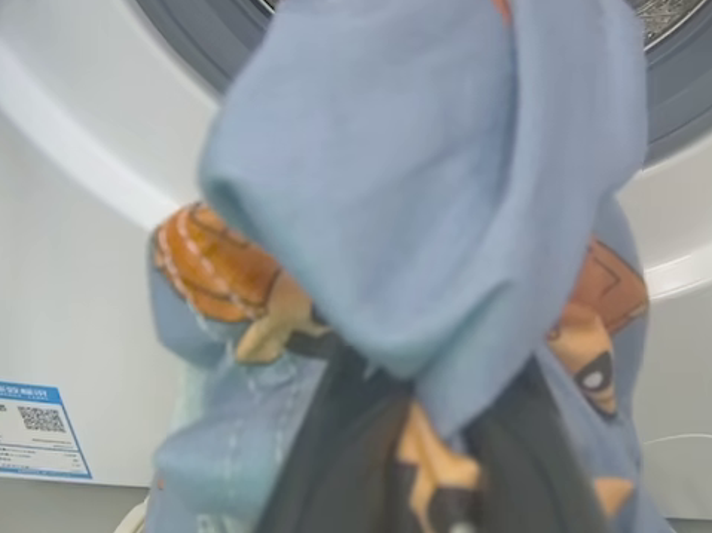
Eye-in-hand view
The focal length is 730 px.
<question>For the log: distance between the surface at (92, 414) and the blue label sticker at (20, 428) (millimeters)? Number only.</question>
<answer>52</answer>
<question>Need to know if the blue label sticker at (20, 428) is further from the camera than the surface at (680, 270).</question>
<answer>Yes</answer>
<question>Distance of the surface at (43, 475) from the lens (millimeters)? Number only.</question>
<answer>533</answer>
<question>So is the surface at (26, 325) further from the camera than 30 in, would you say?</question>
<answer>No</answer>
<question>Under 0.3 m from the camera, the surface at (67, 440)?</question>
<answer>No</answer>
